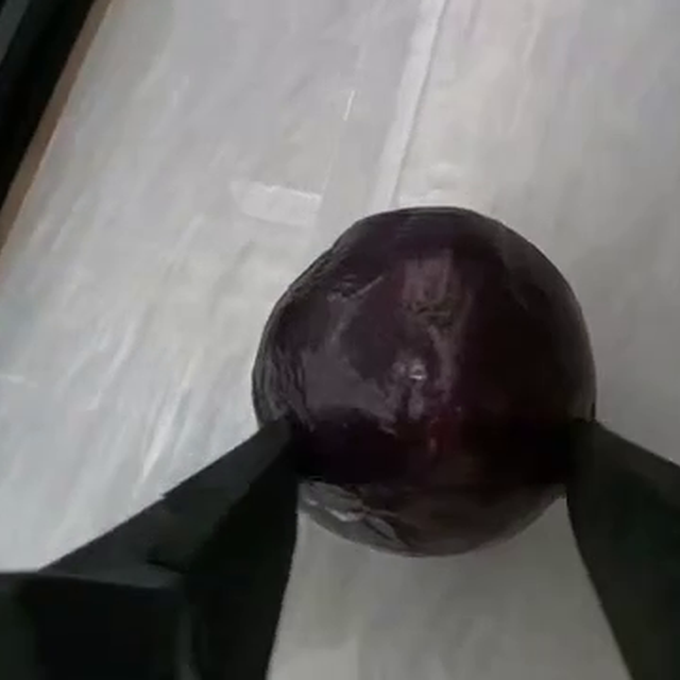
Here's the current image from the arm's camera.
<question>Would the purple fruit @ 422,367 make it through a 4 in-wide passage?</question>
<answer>Yes.</answer>
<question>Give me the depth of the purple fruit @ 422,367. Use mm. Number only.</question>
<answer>96</answer>
